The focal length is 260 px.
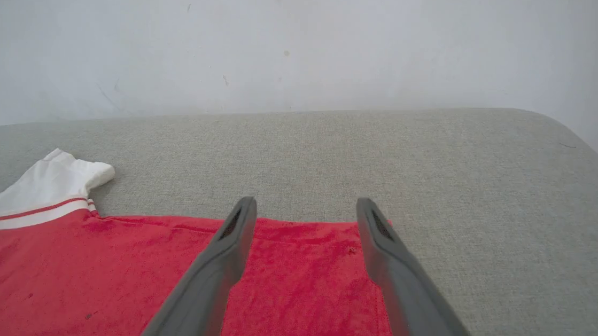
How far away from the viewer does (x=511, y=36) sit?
43.5cm

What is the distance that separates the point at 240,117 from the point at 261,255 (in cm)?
26.0

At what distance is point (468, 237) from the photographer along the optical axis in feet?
0.753

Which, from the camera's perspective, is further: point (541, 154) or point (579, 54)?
point (579, 54)

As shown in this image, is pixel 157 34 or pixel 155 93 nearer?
pixel 157 34

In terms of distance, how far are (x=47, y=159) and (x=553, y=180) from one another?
0.607 metres

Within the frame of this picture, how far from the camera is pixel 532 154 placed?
0.317 m

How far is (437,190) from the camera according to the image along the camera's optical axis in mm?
272

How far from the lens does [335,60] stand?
0.488 metres

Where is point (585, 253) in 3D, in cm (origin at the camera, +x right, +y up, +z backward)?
(25.6, -7.6, -21.4)

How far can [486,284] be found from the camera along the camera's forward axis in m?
0.200

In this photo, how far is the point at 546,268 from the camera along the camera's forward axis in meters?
0.206

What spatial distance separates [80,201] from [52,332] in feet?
0.431

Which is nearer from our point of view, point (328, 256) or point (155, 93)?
point (328, 256)

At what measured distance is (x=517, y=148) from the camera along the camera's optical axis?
12.89 inches

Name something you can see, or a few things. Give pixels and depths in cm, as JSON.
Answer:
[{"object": "hem", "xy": [307, 232], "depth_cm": 23.4}, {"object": "pale wall", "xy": [308, 44], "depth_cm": 47.1}]

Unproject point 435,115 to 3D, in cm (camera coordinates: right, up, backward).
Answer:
(21.0, 8.1, -40.0)

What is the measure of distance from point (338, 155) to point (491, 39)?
0.379m
